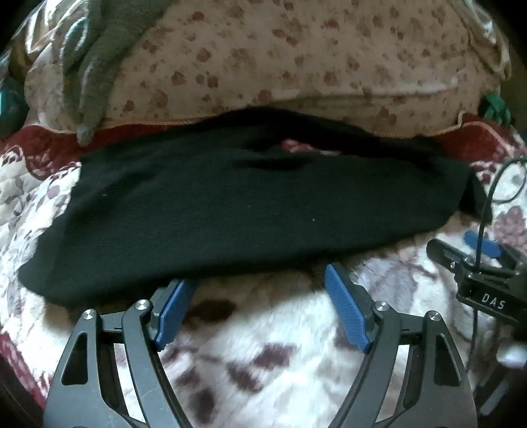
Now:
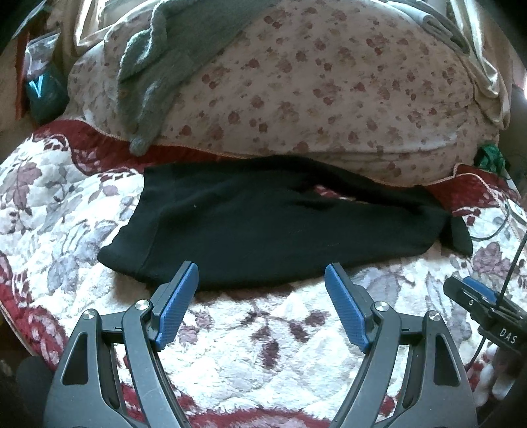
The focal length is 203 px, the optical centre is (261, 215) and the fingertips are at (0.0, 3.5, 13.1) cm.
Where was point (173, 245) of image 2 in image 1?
[80, 246]
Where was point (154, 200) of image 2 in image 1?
[84, 193]
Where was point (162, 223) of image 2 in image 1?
[73, 221]
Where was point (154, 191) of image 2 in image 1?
[83, 183]
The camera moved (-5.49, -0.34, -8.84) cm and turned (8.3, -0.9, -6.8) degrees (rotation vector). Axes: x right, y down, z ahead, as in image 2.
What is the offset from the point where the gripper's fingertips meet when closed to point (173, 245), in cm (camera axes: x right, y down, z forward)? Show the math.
Same point in image 1: (80, 246)
Lens distortion: too large to triangulate
Depth ≈ 19.7 cm
Right of the camera ≈ -9.2 cm
Down from the camera ≈ 3.1 cm
Offset = (right, down, depth) − fingertips = (-9.2, 3.1, 19.7) − (0.0, 3.5, 13.1) = (-9.2, -0.4, 6.6) cm
Between the fingers? no
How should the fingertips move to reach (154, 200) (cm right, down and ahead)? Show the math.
Same point in image 1: (84, 193)
Lens distortion: too large to triangulate
Depth ≈ 26.0 cm
Right of the camera ≈ -15.2 cm
Down from the camera ≈ -2.2 cm
Offset = (right, down, depth) − fingertips = (-15.2, -2.2, 26.0) − (0.0, 3.5, 13.1) = (-15.2, -5.7, 12.9) cm
Between the fingers? no
